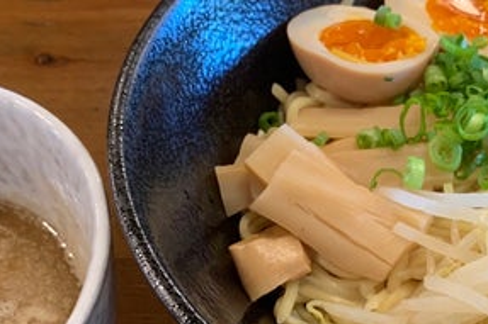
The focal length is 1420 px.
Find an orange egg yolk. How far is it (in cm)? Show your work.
Location: (371, 41)
Edge pixels: (318, 38), (424, 46)
Size in pixels = √((424 - 318)² + (46 - 38)²) = 106 px
Real size ≈ 3.6 cm
Distance from the camera = focal length × real size / size in pixels = 1420 × 3.6 / 106 = 48.2 cm
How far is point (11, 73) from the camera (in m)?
0.54
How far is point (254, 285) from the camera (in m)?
0.43
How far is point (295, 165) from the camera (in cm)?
43.7
